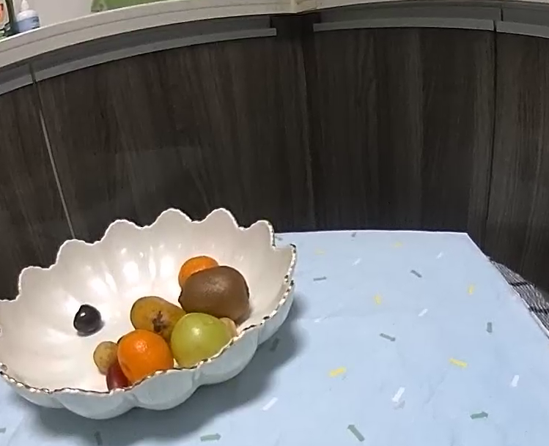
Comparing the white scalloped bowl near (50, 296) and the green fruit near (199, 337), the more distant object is the white scalloped bowl.
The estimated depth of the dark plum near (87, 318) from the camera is 0.41 m.
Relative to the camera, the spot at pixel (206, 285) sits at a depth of 0.38 m.
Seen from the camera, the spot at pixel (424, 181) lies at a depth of 0.63 m.
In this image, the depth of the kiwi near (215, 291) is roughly 0.38 m.
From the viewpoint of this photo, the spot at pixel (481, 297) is 0.40 m away.
